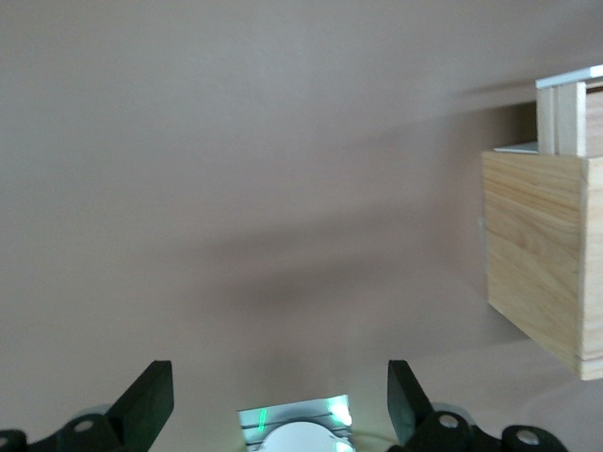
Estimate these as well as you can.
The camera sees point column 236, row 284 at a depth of 54.2 cm.
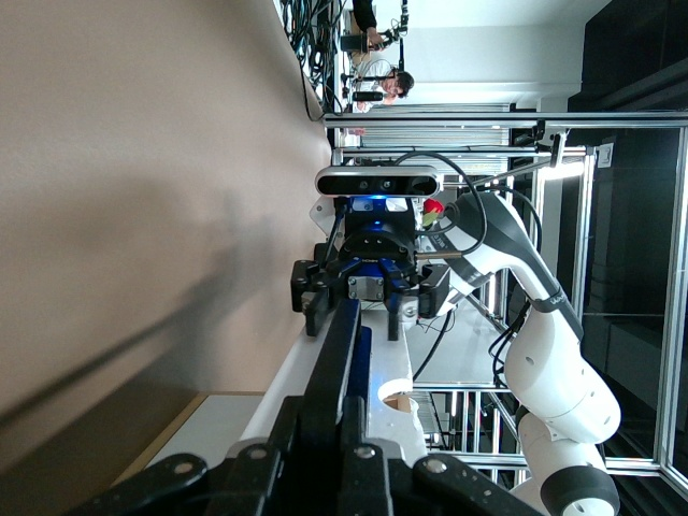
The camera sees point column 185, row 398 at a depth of 42.4 cm.
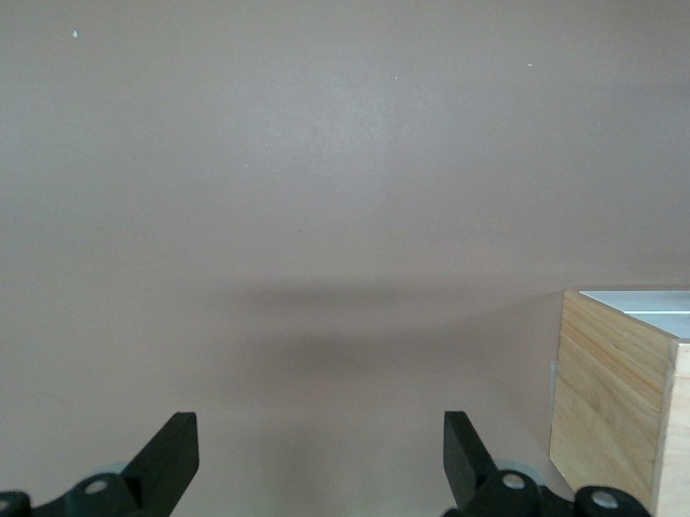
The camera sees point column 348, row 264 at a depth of 57.6 cm.
